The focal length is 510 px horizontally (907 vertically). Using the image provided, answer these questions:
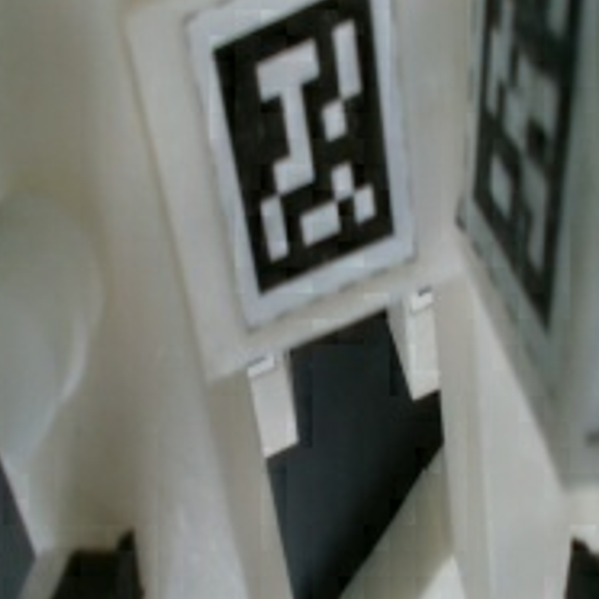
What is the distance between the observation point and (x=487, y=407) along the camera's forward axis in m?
0.076

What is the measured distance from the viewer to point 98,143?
0.065 metres

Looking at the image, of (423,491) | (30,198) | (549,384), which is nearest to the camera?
(549,384)

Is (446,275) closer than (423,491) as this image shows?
Yes

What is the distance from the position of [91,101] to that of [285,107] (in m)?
0.024

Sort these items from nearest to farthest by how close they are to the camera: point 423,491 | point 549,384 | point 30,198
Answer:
point 549,384 < point 30,198 < point 423,491

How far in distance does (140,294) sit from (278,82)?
25 millimetres

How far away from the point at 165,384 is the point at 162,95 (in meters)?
0.024

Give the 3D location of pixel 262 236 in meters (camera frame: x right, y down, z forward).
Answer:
(-0.005, -0.005, 0.070)

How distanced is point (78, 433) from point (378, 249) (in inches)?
1.82

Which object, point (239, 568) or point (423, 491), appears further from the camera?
point (423, 491)

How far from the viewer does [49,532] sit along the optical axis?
80mm

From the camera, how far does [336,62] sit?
6.4 centimetres

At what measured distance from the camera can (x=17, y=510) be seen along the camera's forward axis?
201mm

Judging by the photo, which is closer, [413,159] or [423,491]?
[413,159]

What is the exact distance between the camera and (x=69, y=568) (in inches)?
2.95

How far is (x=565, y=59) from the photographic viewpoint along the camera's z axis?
0.041 metres

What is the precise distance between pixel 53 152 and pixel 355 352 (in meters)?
0.136

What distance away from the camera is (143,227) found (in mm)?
68

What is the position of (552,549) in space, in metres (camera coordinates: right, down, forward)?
(0.042, 0.023, 0.083)

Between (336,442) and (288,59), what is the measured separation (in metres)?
0.144

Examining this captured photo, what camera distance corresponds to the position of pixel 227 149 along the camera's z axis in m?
0.066

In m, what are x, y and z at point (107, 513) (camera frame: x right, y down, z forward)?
(-0.030, 0.019, 0.080)
